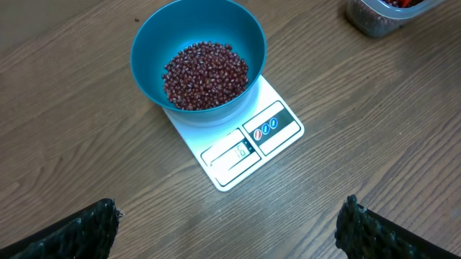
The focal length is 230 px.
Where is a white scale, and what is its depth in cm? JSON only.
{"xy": [234, 142], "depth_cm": 33.2}
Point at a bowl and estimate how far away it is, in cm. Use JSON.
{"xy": [191, 21], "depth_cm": 33.7}
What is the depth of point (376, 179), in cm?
32.5
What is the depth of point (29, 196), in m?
0.343
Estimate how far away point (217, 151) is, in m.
0.329
